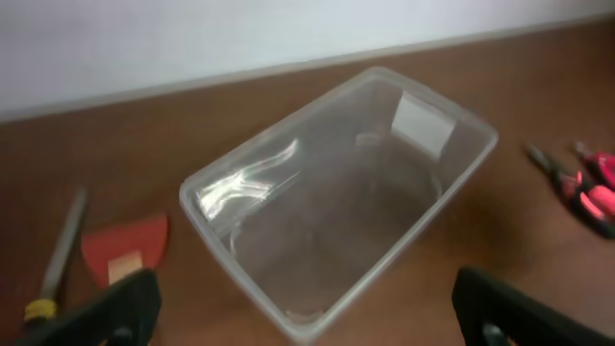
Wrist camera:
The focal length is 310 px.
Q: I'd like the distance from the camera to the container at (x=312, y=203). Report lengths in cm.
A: 41.1 cm from the camera.
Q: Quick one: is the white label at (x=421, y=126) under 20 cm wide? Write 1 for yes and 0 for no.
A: 1
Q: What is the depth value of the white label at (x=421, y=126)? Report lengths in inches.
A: Looks like 16.8 in.
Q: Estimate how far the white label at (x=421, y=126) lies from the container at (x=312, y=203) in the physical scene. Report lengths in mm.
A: About 182 mm.
